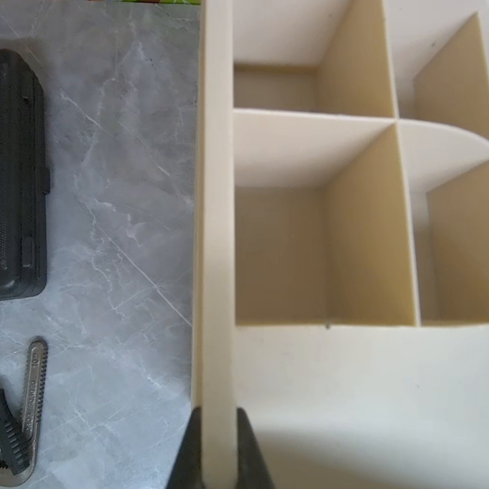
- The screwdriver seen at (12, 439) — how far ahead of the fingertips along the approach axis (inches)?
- 5.1 inches.
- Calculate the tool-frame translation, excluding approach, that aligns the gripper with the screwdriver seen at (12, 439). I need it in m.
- Left by 0.188 metres; down by 0.197 metres.
